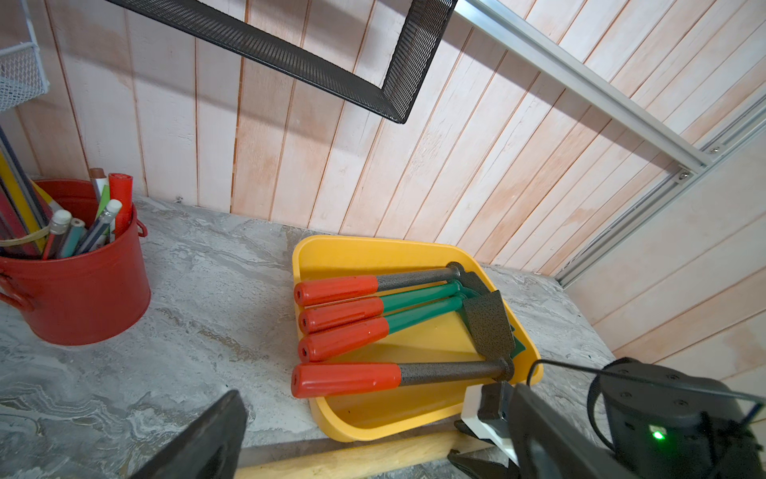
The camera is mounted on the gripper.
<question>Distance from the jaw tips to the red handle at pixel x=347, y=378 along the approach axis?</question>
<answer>10.1 centimetres</answer>
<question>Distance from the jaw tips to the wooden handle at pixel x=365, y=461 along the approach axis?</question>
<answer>8.4 centimetres</answer>
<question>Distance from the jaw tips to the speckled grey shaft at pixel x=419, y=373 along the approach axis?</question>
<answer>13.9 centimetres</answer>
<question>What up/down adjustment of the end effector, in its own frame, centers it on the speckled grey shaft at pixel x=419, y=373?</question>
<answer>down by 16.0 centimetres</answer>
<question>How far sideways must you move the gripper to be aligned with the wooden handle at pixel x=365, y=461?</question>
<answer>left by 1.0 centimetres</answer>
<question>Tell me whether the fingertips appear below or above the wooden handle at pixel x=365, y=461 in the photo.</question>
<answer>above</answer>
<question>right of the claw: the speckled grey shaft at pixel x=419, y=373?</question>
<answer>yes</answer>
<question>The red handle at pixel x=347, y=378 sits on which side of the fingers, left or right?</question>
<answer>left</answer>
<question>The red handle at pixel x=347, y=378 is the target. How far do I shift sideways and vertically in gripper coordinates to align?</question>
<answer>left by 2.6 centimetres / down by 11.9 centimetres</answer>
